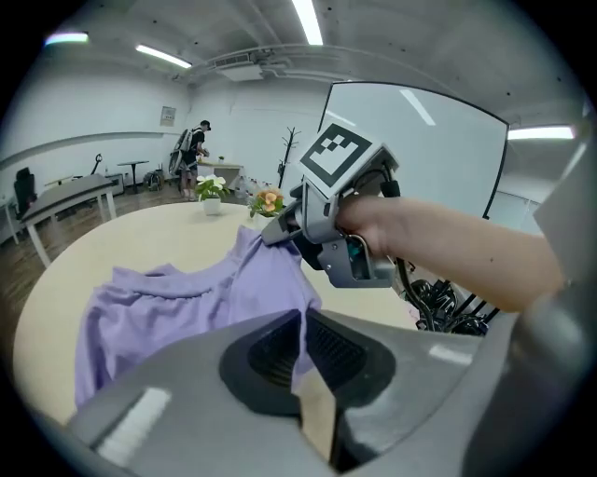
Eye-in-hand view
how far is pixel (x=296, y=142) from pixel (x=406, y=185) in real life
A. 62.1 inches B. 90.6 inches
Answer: B
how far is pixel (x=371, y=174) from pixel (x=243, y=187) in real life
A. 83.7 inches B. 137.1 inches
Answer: B
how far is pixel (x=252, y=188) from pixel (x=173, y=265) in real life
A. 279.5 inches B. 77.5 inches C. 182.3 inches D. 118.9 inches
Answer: D
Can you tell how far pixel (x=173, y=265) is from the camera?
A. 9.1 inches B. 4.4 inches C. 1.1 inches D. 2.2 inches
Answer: A
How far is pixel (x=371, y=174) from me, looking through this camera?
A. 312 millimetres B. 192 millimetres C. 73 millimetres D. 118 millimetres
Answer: D
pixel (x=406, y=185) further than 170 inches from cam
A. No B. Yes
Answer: A
